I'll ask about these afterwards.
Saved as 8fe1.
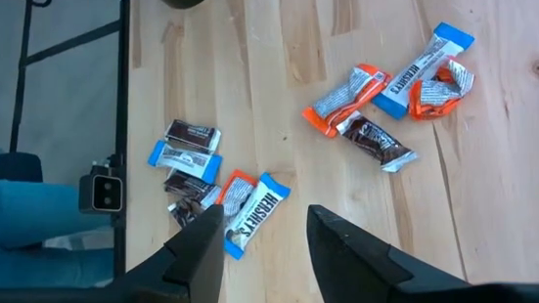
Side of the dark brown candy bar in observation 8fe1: right.
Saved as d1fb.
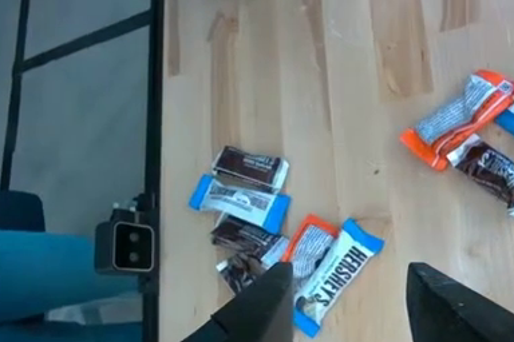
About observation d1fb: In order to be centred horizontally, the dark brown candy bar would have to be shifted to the left.
